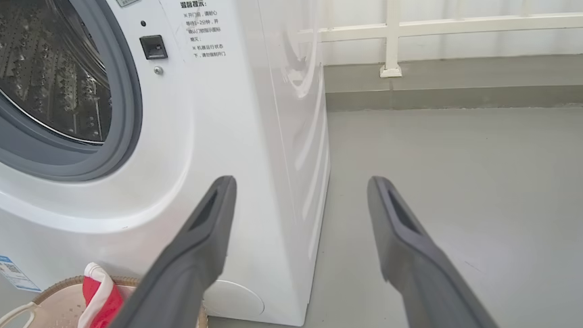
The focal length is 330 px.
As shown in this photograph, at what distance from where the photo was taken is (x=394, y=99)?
117.4 centimetres

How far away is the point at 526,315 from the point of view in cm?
54.2

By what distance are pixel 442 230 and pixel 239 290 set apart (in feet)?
1.53

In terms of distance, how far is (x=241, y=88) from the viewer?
1.023 ft

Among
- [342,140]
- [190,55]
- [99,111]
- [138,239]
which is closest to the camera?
[190,55]

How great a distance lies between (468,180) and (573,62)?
77.4 centimetres

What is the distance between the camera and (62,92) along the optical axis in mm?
706

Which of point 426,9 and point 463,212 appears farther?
point 426,9

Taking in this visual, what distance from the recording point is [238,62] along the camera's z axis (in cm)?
29.8

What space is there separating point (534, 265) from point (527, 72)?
2.703 ft

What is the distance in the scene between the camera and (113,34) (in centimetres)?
32.6

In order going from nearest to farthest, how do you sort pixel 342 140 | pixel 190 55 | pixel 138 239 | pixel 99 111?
pixel 190 55, pixel 138 239, pixel 99 111, pixel 342 140

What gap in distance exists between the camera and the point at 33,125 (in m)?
0.53

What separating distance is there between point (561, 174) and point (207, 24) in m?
0.94

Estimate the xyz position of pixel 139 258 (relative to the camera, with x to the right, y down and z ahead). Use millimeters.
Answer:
(-237, 148, 512)

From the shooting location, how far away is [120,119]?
381 millimetres

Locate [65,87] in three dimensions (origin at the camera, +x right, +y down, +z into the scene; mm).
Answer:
(-499, -168, 713)

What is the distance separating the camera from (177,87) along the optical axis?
0.34 m

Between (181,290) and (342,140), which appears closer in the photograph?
(181,290)

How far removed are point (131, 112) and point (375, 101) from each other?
963mm

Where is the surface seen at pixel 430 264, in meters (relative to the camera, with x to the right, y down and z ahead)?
(0.031, 0.023, 0.075)

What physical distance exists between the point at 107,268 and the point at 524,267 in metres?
0.76

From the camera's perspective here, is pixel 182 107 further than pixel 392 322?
No
